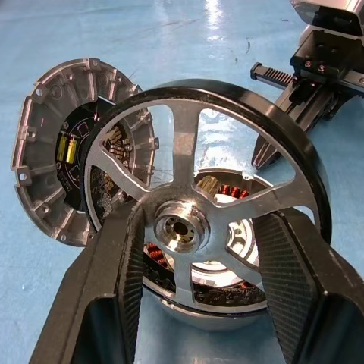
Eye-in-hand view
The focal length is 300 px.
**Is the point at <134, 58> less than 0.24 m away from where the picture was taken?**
No

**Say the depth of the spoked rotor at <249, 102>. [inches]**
3.1 in, roughly.

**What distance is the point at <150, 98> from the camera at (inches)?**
Estimated at 3.4 in.

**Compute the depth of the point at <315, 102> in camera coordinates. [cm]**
Estimated at 21.9 cm.

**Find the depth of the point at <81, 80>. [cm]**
About 13.4 cm from the camera.

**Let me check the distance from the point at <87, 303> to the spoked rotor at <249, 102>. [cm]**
Somewhere around 6.1 cm.

